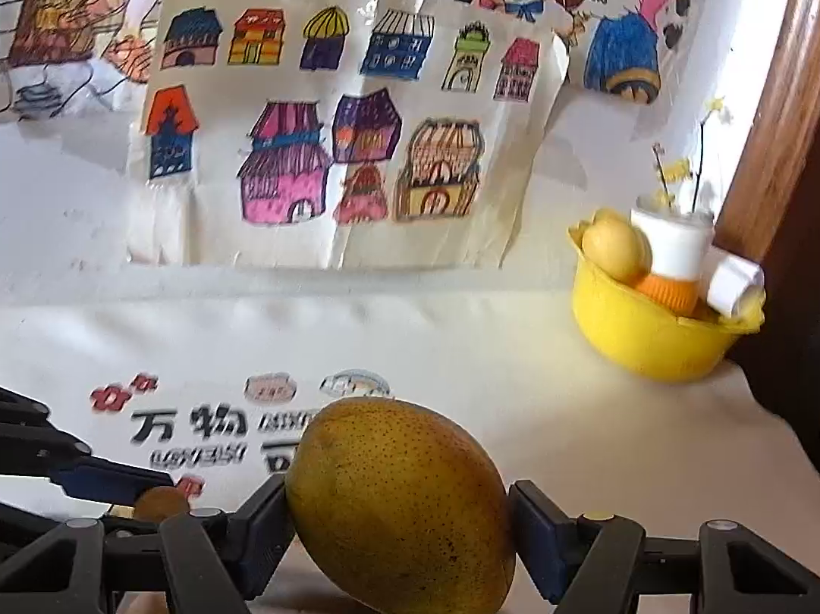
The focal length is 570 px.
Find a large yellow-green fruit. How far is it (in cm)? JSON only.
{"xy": [394, 500], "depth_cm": 11.2}
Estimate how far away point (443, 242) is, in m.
0.553
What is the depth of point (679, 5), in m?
0.456
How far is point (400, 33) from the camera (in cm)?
41.6
